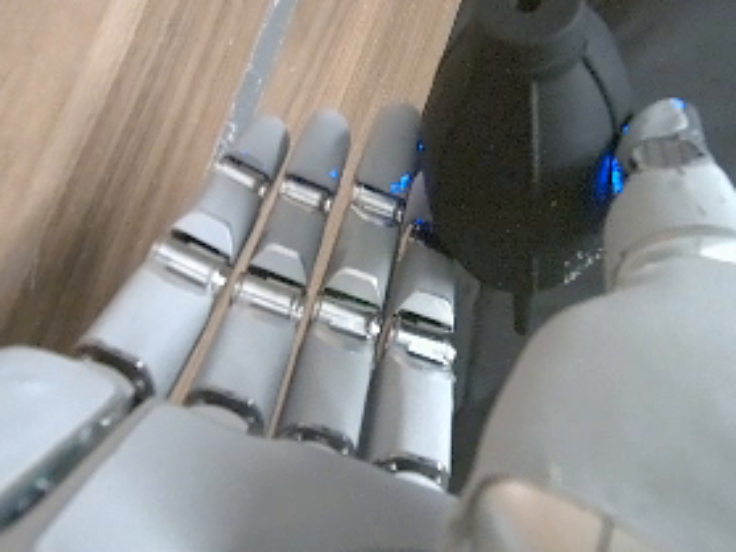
For point (307,38) versus point (91,231), closer to the camera is point (91,231).
For point (146,104) versus point (225,77), closer to the camera is point (146,104).
For point (30,62) versus point (716,9), closer to the camera is point (30,62).
From where the picture was taken, point (159,188) is about 224 millimeters away.
